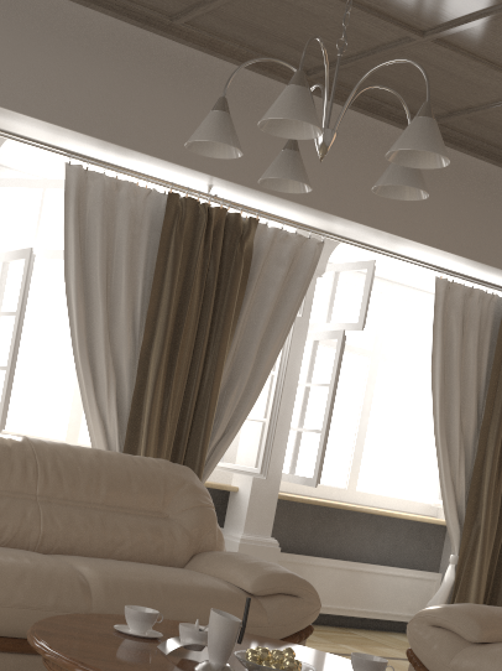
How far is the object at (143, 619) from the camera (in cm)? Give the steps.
Endpoints: (125, 618), (162, 618)
Actual span ≈ 11.1 cm
Span in pixels = 162 − 125 = 37 px
Focal length ≈ 1100 px
Depth = focal length × actual span / span in pixels = 1100 × 11.1 / 37 = 330.0 cm
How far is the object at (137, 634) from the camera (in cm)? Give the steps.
Endpoints: (113, 628), (162, 637)
Actual span ≈ 15.0 cm
Span in pixels = √((162 − 113)² + (637 − 628)²) = 50 px
Depth = focal length × actual span / span in pixels = 1100 × 15.0 / 50 = 330.0 cm
